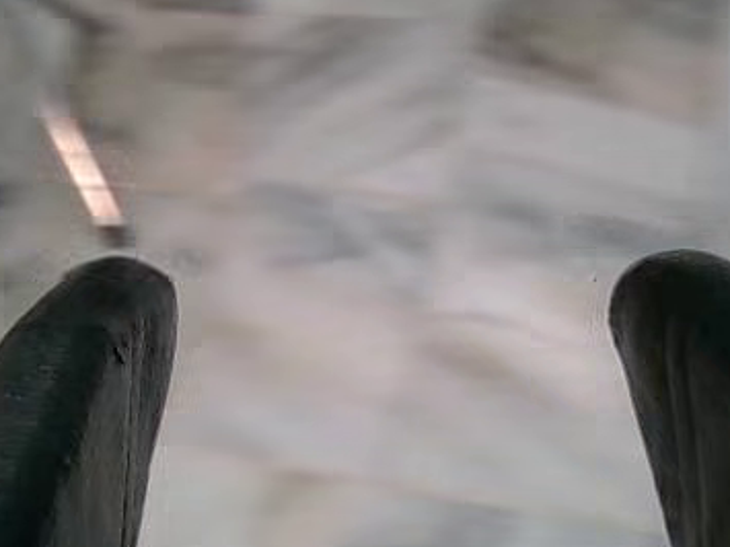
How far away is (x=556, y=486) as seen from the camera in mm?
839

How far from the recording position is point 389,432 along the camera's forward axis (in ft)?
2.88

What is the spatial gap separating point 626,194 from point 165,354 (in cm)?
92.4

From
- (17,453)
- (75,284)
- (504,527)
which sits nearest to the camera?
(17,453)

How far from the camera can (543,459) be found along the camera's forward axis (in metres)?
0.85

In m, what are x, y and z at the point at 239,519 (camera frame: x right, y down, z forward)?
(-0.129, 0.253, 0.864)

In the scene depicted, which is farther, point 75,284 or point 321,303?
point 321,303

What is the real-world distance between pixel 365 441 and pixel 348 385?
0.207ft

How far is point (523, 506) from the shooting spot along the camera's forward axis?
83.7cm

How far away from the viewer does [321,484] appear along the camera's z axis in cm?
86.7

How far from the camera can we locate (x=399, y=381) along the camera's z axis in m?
0.90

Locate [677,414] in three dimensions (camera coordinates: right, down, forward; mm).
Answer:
(32, 15, 87)

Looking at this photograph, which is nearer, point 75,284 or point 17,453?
point 17,453

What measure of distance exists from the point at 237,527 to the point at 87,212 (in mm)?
470

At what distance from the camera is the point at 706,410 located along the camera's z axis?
0.08 metres

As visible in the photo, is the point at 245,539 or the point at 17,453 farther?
the point at 245,539

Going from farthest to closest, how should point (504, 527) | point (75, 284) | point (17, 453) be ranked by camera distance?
point (504, 527)
point (75, 284)
point (17, 453)

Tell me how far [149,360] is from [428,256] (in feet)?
2.89

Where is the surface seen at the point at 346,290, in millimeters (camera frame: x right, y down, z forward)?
(-21, 19, 958)

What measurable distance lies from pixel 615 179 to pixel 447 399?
329 millimetres

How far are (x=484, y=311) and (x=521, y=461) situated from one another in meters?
0.17

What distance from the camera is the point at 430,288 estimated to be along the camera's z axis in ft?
3.09

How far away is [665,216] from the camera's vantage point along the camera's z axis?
93.6cm
